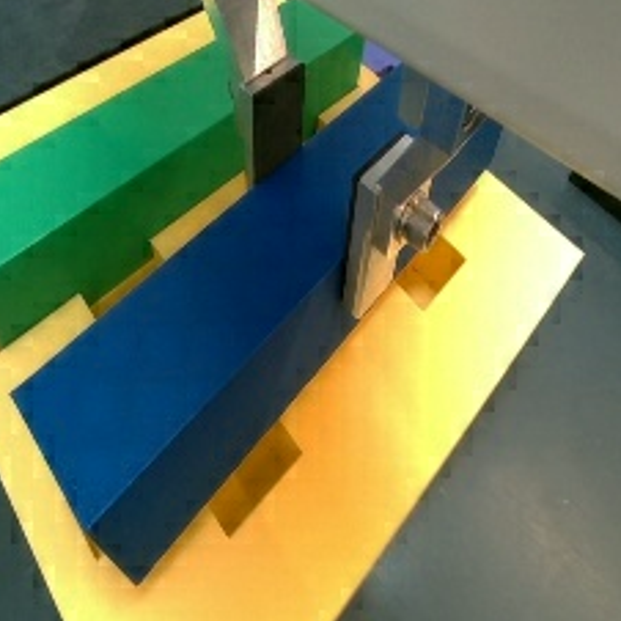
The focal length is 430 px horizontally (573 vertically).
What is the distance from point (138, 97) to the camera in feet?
0.591

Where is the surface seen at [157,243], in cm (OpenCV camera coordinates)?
(-6.5, -2.1, 18.0)

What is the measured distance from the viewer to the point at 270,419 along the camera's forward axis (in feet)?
0.432

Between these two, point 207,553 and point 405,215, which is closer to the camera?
point 405,215

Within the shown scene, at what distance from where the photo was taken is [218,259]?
12.5 cm

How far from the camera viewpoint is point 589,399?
23.4 centimetres

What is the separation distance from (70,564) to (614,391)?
10.41 inches

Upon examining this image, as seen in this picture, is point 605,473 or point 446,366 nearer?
point 446,366

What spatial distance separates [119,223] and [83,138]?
0.030 m

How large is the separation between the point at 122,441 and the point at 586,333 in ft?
0.843

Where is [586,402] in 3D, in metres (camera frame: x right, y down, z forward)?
(0.146, 0.037, 0.233)

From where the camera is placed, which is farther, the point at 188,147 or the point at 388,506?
the point at 188,147

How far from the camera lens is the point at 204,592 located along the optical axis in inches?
4.97

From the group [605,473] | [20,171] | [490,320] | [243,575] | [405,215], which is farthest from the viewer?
[605,473]

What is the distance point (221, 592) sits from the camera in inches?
4.99

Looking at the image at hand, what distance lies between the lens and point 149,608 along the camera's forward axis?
12.2 cm

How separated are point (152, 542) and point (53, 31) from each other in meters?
0.293

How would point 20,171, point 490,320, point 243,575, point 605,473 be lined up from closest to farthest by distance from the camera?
point 243,575, point 20,171, point 490,320, point 605,473

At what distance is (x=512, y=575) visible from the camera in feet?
0.623

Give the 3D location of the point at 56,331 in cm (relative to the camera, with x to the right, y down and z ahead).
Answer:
(-9.7, 0.6, 15.8)

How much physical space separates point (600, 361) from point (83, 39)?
36.6cm

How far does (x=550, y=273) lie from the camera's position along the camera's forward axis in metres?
0.198

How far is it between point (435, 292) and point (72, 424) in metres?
0.168
